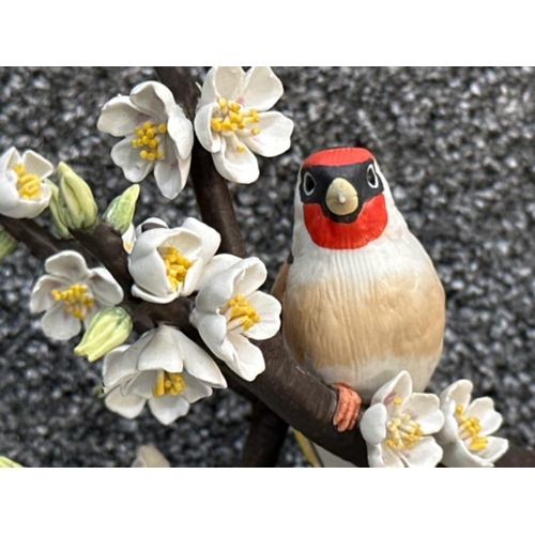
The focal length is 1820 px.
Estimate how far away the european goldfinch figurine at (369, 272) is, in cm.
50.8
